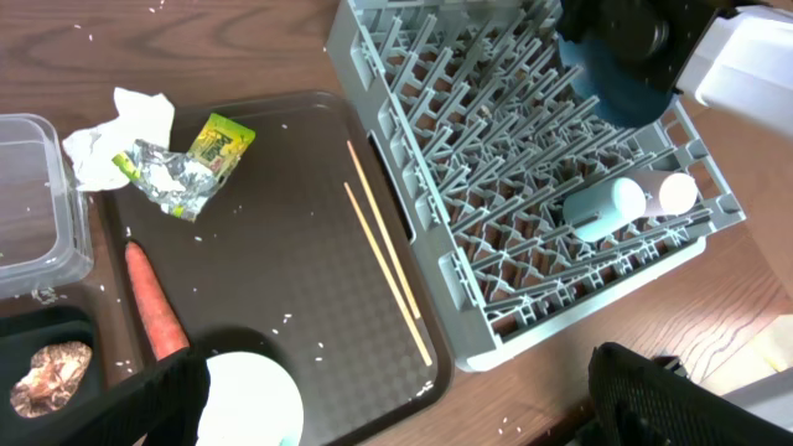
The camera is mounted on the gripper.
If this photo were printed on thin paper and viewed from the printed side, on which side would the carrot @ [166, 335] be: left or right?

Left

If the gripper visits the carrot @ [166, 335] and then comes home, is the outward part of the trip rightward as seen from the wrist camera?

No

